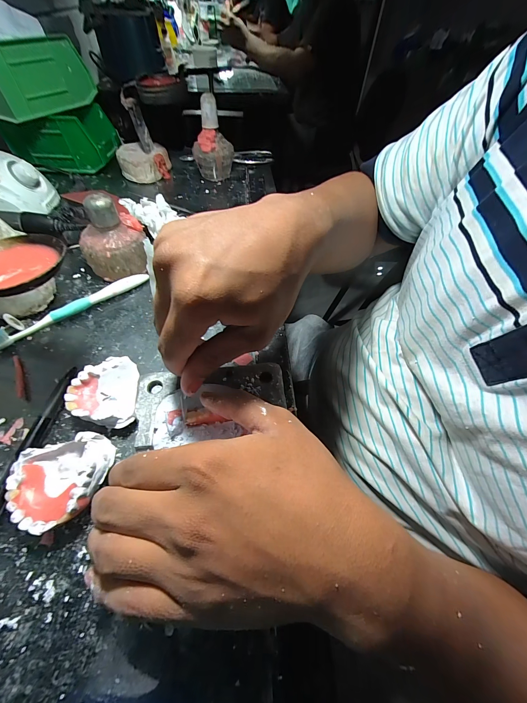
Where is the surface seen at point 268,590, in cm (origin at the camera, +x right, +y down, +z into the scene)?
(0.2, 10.6, 11.9)

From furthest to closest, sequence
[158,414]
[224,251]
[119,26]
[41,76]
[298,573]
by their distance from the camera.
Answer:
[119,26], [41,76], [158,414], [224,251], [298,573]

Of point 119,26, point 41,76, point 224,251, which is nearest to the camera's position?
point 224,251

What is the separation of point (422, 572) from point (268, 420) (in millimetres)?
105

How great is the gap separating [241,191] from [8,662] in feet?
1.954

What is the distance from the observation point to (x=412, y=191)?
10.79 inches

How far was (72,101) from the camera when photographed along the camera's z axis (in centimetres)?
46.0

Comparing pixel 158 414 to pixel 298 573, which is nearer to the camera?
pixel 298 573

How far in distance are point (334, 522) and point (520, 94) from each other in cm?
31.7

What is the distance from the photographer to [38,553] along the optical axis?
0.595 feet

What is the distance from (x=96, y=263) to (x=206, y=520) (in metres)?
0.319

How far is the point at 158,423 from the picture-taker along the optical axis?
7.80 inches

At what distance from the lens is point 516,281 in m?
0.175

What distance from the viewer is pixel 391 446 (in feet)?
0.879

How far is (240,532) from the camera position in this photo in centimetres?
12.1

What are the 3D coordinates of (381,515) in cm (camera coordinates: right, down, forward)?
(6.0, 8.3, 13.7)

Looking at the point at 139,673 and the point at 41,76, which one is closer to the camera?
the point at 139,673

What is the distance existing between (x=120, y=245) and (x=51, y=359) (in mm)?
147

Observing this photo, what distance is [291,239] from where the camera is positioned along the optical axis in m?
0.163

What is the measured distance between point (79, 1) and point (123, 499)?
1.233 m

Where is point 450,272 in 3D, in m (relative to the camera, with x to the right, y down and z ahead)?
(0.152, -0.064, 0.218)

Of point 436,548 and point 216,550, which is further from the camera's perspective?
point 436,548

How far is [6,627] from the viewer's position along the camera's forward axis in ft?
0.525
